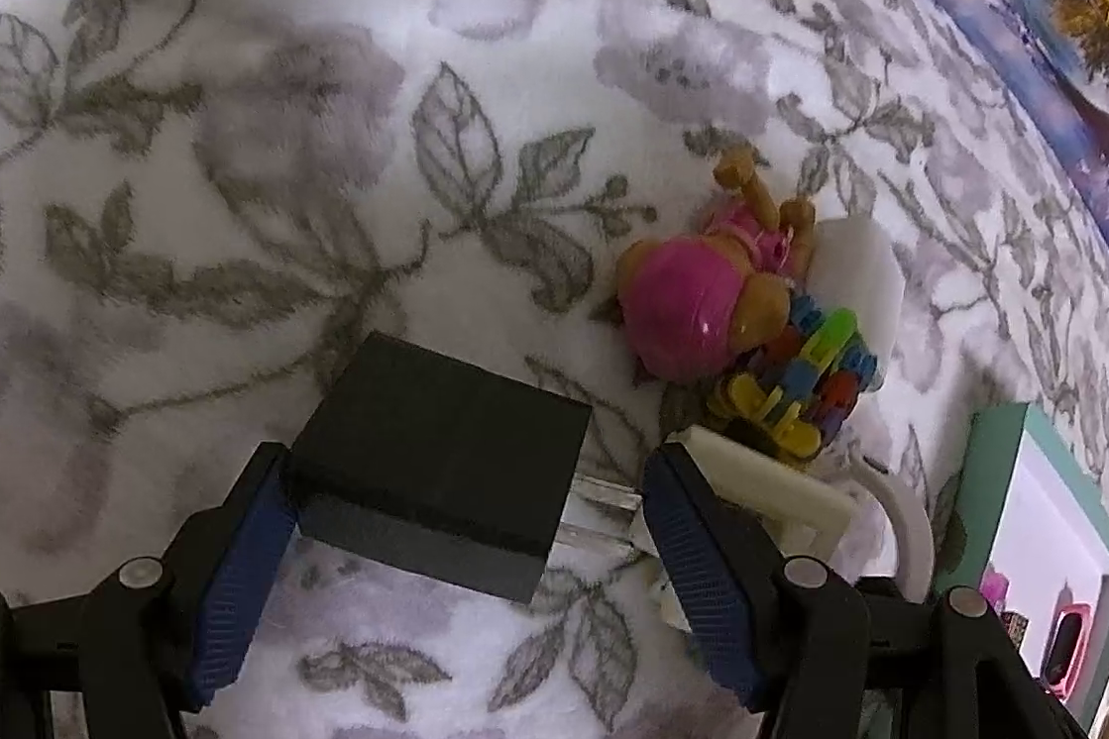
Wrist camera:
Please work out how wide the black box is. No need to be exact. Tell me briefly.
Roughly 48 mm.
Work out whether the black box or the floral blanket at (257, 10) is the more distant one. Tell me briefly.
Probably the floral blanket.
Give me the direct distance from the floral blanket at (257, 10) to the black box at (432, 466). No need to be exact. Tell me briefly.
About 144 mm.
